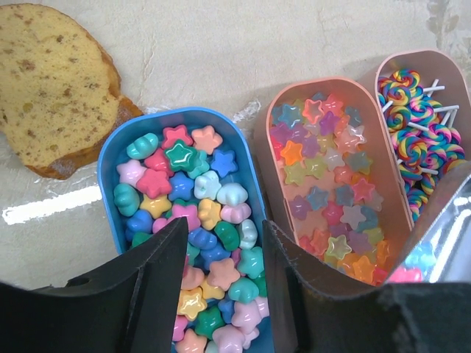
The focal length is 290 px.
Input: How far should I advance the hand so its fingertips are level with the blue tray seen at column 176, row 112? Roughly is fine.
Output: 0.08 meters.
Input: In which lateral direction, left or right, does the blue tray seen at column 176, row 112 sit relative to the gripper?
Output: Left.
